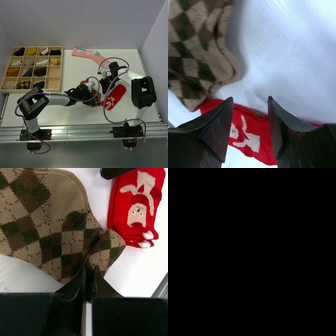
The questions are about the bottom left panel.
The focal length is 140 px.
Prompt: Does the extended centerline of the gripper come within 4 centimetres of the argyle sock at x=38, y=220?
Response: nope

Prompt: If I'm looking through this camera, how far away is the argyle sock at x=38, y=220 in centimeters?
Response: 12.5

